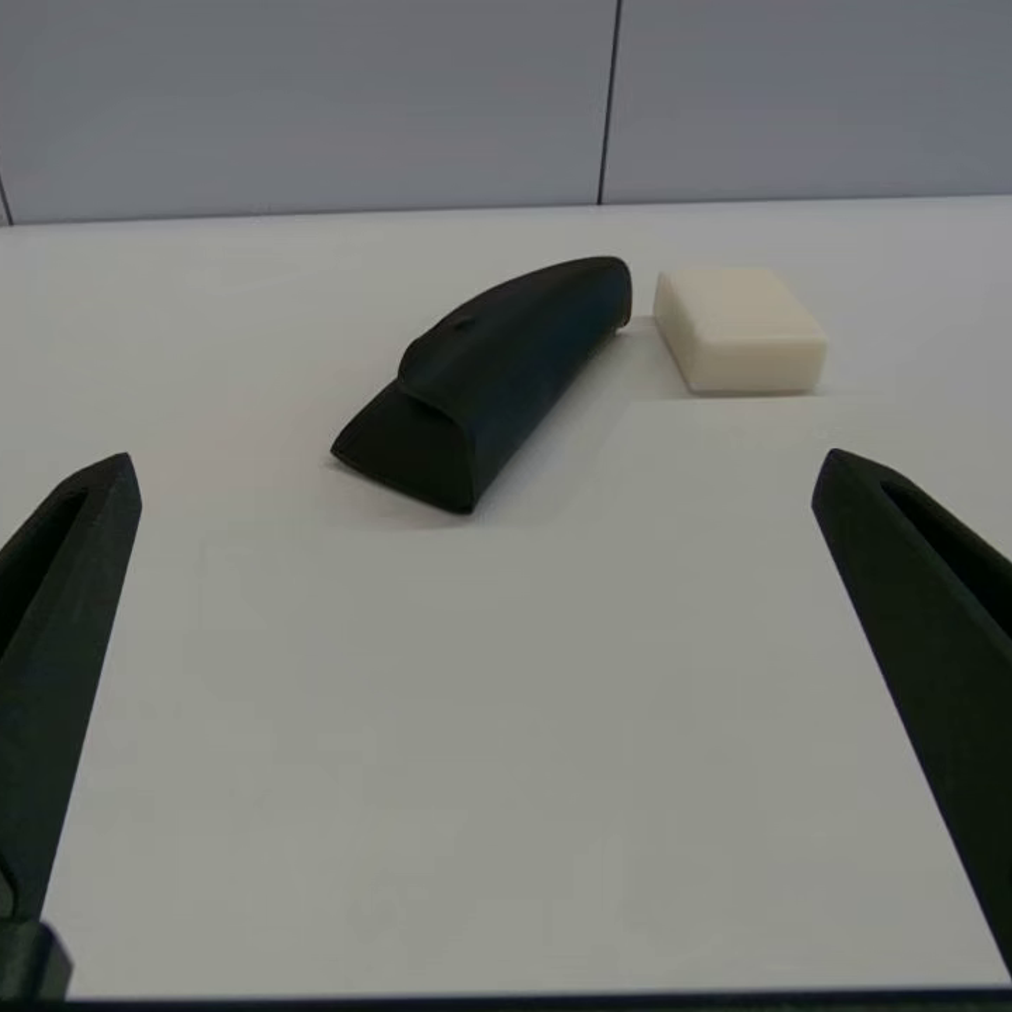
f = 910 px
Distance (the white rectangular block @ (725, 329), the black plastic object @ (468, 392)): 13.7 cm
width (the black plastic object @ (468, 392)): 6.3 cm
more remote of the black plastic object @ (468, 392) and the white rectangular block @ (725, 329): the white rectangular block
